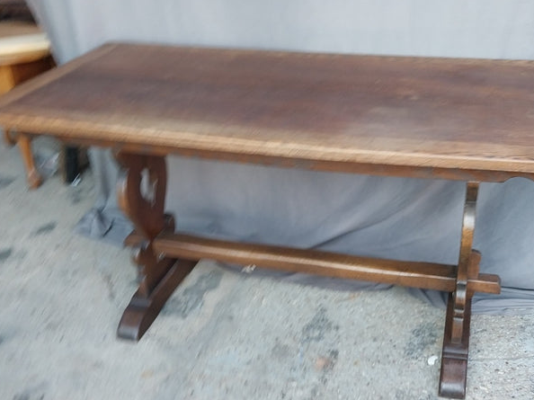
Prompt: From where this photo was taken, how far away is the carved trestle leg at (459, 306), in m? Roughly is fine.
Response: 2.9 meters

Prompt: From the table foot at (152, 300), how far is the surface at (205, 57), in m? Roughly is fine.
Response: 0.8 meters

Prompt: How far is it from the surface at (200, 363) over to the carved trestle leg at (459, 306), in m? Roughly is fine.
Response: 0.8 meters

